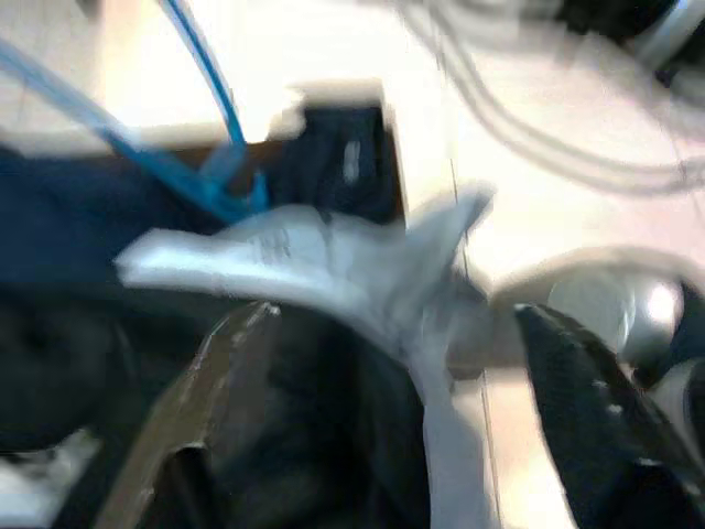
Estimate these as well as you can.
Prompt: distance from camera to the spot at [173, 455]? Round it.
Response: Somewhere near 0.07 meters.

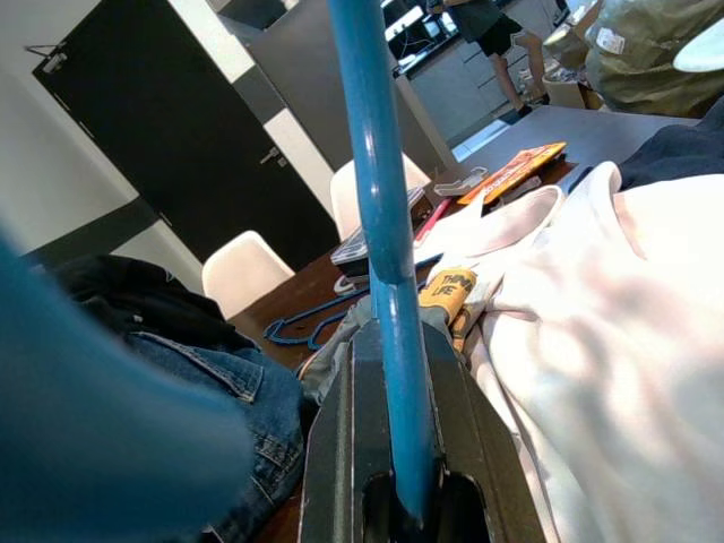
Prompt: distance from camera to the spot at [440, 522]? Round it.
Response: Somewhere near 0.06 meters.

